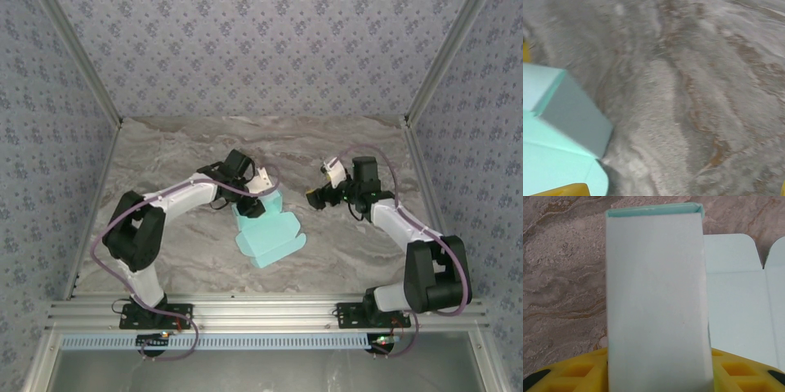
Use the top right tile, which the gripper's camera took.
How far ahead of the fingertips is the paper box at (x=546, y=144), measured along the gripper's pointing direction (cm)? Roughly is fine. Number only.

13

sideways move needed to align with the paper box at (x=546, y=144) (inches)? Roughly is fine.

6 left

